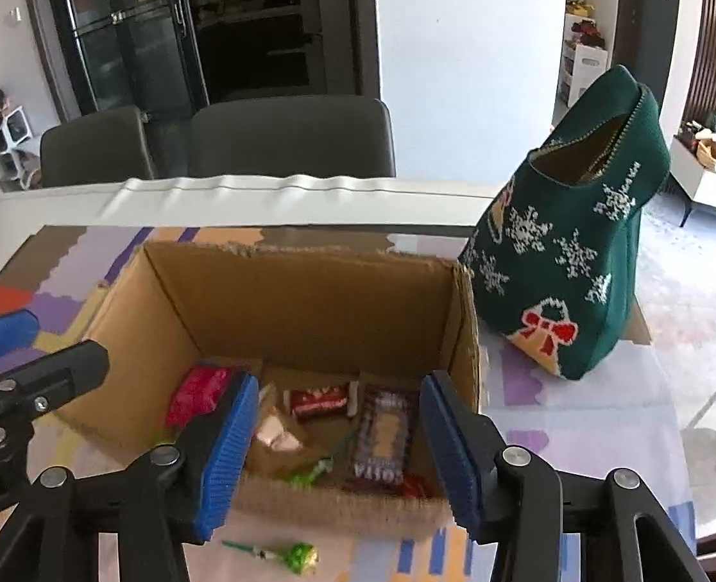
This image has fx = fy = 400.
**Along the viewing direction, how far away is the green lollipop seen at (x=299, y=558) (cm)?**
around 22.8 cm

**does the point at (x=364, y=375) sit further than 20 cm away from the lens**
yes

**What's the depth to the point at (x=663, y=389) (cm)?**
around 31.1 cm

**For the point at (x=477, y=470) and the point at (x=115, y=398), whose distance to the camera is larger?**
the point at (x=115, y=398)

